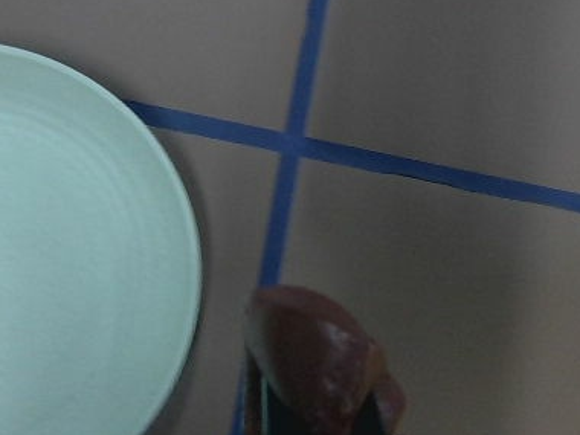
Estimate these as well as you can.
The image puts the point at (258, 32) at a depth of 33.5 cm.
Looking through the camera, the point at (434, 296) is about 35.3 cm away.
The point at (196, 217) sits 32.7 cm from the camera.
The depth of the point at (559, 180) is 37.0 cm.
